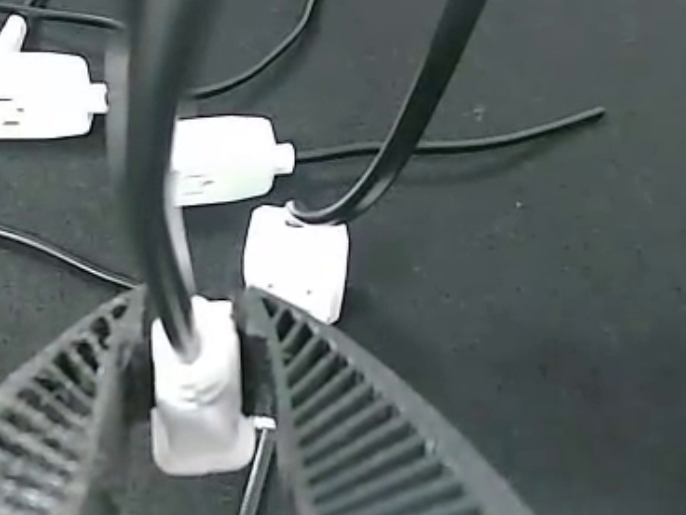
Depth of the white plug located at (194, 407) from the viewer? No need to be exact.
about 5 in
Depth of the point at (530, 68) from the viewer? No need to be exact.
about 13 in
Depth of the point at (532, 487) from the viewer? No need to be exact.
about 10 in
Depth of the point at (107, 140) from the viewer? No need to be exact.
about 12 in
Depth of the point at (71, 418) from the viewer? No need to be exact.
about 4 in
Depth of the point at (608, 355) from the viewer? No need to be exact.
about 11 in
